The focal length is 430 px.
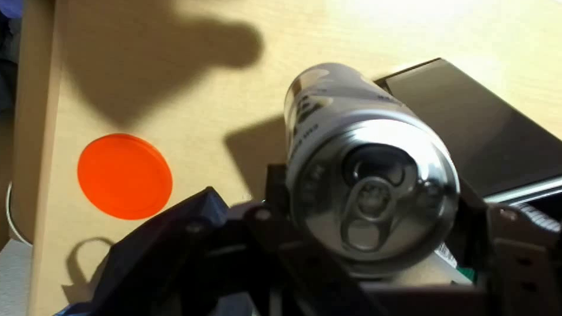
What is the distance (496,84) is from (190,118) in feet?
1.460

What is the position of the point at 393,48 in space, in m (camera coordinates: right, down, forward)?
(0.155, -0.152, 0.591)

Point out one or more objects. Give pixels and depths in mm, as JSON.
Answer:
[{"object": "can", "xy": [368, 211], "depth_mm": 145}]

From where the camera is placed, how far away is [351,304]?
0.082m

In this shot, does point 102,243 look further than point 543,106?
Yes

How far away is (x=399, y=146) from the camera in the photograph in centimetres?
14.1

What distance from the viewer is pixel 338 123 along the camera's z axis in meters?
0.139

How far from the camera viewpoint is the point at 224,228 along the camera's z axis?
0.125 m

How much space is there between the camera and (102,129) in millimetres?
671

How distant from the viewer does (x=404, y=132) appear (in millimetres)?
140

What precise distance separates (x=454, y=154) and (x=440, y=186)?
22.2 cm

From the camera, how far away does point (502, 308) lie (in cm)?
8.1

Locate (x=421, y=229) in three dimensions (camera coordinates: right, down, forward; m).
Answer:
(0.047, 0.024, 0.147)

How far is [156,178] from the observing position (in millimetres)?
698

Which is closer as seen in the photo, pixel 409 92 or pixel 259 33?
pixel 409 92

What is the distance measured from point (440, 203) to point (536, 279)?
0.056 meters

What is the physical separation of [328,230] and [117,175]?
0.618 meters

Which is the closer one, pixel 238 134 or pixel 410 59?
pixel 410 59
